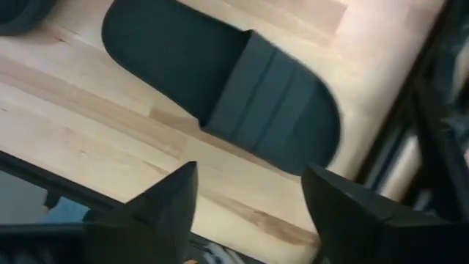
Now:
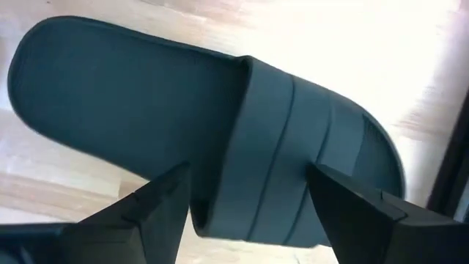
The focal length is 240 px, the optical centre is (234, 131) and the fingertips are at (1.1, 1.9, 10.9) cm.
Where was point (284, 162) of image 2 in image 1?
[260, 97]
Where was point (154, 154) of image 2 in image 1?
[182, 84]
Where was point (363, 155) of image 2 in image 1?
[312, 105]
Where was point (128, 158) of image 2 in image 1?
[165, 84]
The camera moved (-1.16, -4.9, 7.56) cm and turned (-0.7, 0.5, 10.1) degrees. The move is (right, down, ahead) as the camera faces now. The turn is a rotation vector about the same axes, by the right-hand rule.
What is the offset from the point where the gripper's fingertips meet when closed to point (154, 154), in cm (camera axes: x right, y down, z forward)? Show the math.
Same point in image 1: (182, 84)
Lens distortion: small
Without the rotation = (182, 84) rotated by (0.7, -0.5, -10.1) degrees = (172, 91)
Disparity in y = 91 - 154 = -63 px
Pixels from centre = 91 - 131 = -40 px
Depth = (focal length · move down - pixels from centre · move ahead) / disparity = (240 · (-4.9) - (-40) · 7.56) / (-63) = (-1176 - (-302.4)) / (-63) = -873.6 / (-63) = 13.9 cm
Right of the camera = (x - centre x) · depth / focal length = (154 - 234) · 13.9 / 240 = -4.6 cm
Down from the camera = (y - centre y) · depth / focal length = (154 - 131) · 13.9 / 240 = 1.3 cm
Offset = (right, down, depth) - fingertips = (-4.6, 1.3, 13.9) - (1.1, 1.9, 10.9) = (-5.7, -0.6, 3.0) cm
Between the fingers? no
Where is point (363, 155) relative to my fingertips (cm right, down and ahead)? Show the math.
Same point in image 1: (312, 105)
Lens distortion: small
Without the rotation = (312, 105) rotated by (0.7, -0.5, -10.1) degrees = (304, 89)
Disparity in y = 89 - 155 = -66 px
Pixels from centre = 89 - 131 = -42 px
Depth = (focal length · move down - pixels from centre · move ahead) / disparity = (240 · (-4.9) - (-42) · 7.56) / (-66) = (-1176 - (-317.52)) / (-66) = -858.48 / (-66) = 13.0 cm
Right of the camera = (x - centre x) · depth / focal length = (363 - 234) · 13.0 / 240 = 7.0 cm
Down from the camera = (y - centre y) · depth / focal length = (155 - 131) · 13.0 / 240 = 1.3 cm
Offset = (right, down, depth) - fingertips = (7.0, 1.3, 13.0) - (1.1, 1.9, 10.9) = (5.9, -0.6, 2.1) cm
Between the fingers? no
